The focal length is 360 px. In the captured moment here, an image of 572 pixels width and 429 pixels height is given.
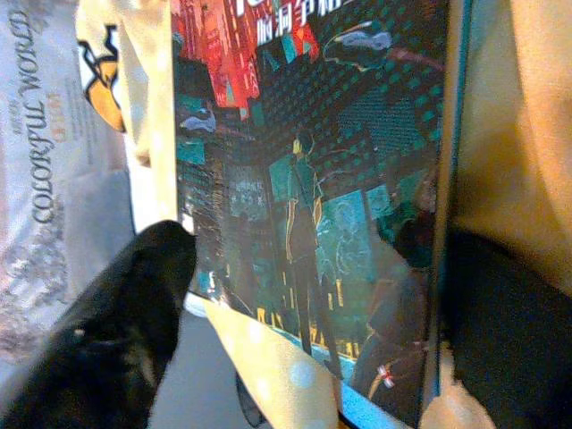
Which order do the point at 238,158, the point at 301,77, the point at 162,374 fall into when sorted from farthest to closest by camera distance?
the point at 238,158
the point at 301,77
the point at 162,374

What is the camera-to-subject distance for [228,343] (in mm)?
179

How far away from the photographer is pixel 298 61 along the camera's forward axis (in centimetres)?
10.3

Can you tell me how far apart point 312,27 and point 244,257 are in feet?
0.299

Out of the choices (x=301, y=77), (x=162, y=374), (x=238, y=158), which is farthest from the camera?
(x=238, y=158)

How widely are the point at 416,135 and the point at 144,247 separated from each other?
6.4 cm

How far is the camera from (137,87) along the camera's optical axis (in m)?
0.238

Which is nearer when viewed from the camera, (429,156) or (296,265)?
(429,156)

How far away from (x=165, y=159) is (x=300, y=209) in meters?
0.114

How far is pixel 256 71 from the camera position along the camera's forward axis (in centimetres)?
12.1

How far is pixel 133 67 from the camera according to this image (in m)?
0.234

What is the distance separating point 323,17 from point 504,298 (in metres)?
0.079

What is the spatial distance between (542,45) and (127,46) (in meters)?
0.229

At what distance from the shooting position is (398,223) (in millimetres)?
85

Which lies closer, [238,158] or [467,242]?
[467,242]

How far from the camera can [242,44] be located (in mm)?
126

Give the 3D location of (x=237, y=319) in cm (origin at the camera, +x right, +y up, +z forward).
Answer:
(-2.2, -5.1, 16.9)

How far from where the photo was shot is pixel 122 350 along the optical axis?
2.40 inches

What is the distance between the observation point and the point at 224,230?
159 millimetres

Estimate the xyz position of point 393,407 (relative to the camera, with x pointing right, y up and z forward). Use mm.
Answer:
(28, -51, 93)

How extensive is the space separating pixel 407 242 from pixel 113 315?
0.207ft

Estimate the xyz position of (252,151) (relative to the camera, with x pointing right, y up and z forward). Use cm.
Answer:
(-1.2, 2.2, 13.4)
